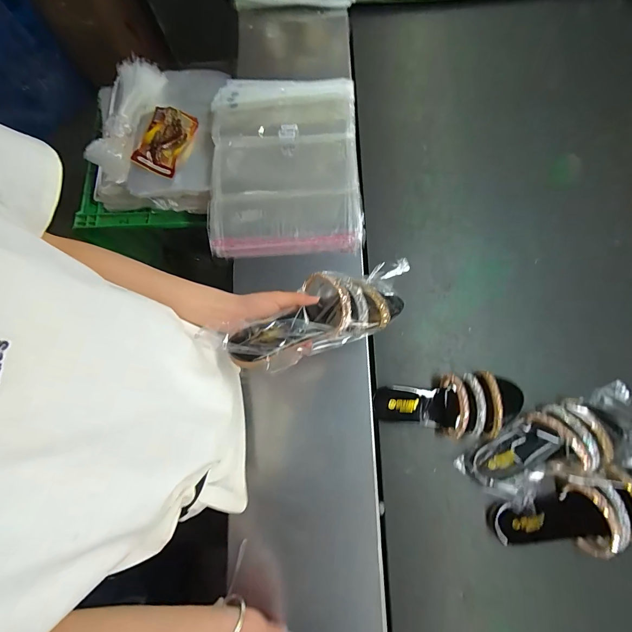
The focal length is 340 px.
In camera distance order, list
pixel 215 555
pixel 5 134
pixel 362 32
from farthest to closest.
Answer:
pixel 215 555 > pixel 362 32 > pixel 5 134

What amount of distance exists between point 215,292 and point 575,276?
66.6 cm

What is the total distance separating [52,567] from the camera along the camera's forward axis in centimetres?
18.7

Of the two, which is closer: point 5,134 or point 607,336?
point 5,134

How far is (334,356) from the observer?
74.6cm

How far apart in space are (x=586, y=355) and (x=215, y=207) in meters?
0.786

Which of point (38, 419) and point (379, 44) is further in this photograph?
point (379, 44)

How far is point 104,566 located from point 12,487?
0.321 feet

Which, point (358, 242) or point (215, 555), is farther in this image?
point (215, 555)

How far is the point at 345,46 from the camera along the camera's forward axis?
81.2 cm

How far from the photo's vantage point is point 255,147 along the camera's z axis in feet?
2.179

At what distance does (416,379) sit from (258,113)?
0.595 m

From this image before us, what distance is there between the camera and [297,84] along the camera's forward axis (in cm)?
68.1

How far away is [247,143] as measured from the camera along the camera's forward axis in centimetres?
66.0

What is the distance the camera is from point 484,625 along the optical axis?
51.8 centimetres

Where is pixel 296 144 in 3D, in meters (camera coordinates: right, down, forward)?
(-0.037, -0.333, 0.659)

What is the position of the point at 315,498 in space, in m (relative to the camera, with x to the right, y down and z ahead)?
(-0.001, 0.310, 0.577)

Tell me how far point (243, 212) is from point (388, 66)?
57.0cm

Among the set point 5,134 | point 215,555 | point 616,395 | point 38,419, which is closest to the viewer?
point 38,419

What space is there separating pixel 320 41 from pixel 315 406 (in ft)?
2.832

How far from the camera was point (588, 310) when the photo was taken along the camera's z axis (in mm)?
667

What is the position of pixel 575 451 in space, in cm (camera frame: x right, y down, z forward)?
(37.8, 19.7, 49.4)

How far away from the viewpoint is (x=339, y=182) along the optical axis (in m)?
0.636
